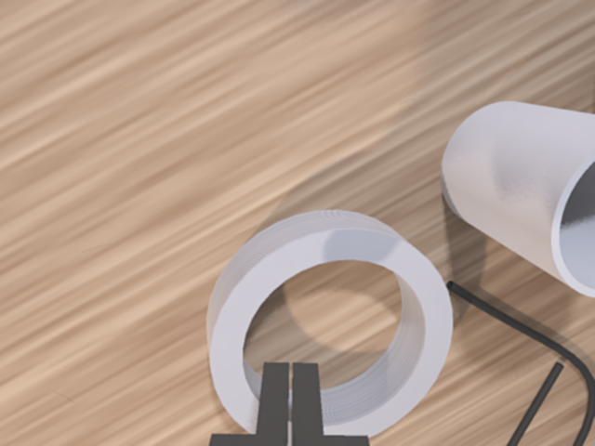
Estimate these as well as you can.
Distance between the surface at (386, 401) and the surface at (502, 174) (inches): 4 in
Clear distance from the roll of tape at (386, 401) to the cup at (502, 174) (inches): 1 in
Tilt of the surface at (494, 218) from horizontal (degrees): 90 deg
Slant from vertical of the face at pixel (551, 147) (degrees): 0 deg
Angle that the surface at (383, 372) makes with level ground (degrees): 90 deg
